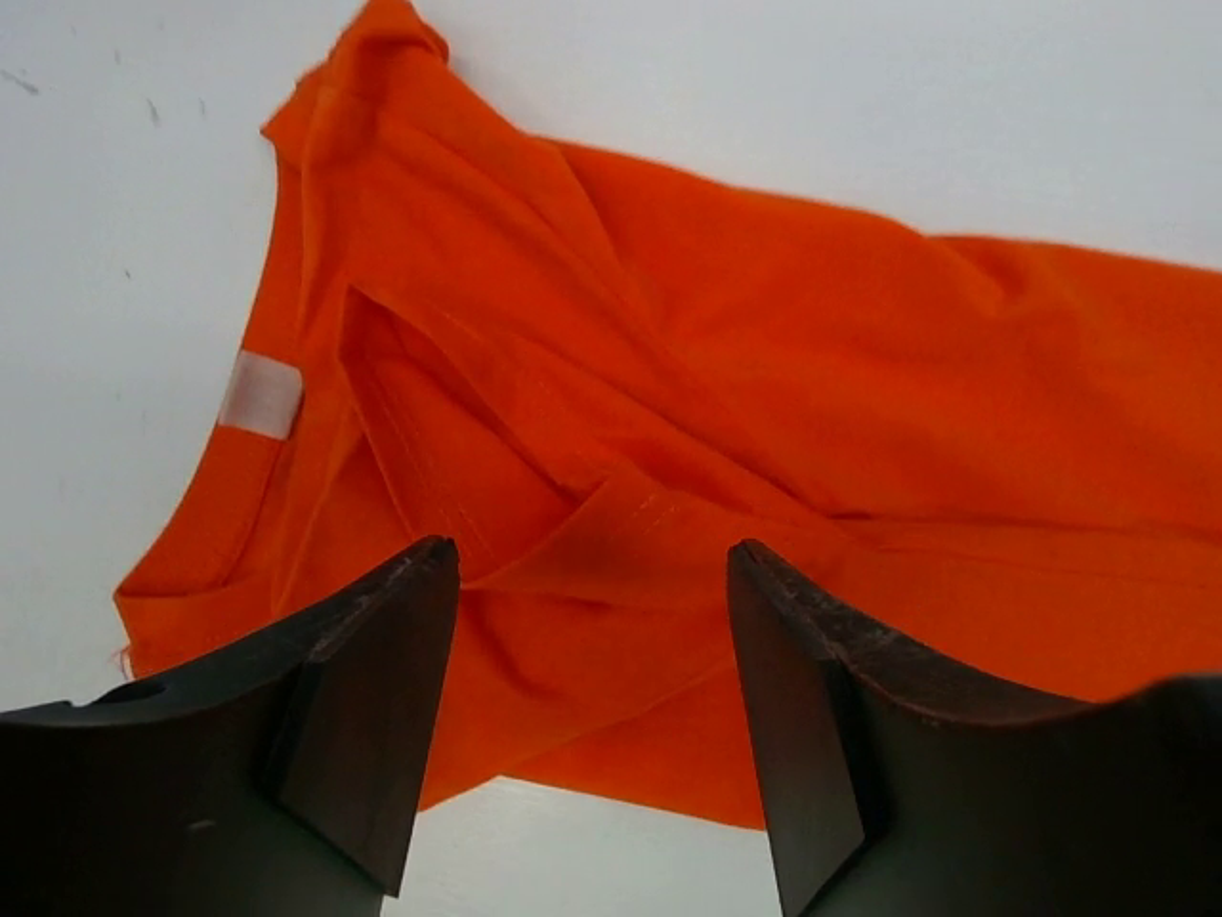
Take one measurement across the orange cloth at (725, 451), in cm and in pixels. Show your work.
Actual size ≈ 21.0 cm
Opposite edges: (611, 794), (808, 203)
Size in the image = √((808 - 611)² + (794 - 203)²) = 623 px
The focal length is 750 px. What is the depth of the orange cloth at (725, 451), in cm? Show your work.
Distance = focal length × actual size / size in the image = 750 × 21.0 / 623 = 25.3 cm
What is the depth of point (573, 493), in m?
0.252
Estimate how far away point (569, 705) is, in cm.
24.9
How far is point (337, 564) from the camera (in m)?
0.246
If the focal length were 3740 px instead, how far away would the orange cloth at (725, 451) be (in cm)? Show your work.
Distance = focal length × actual size / size in the image = 3740 × 21.0 / 623 = 126.1 cm
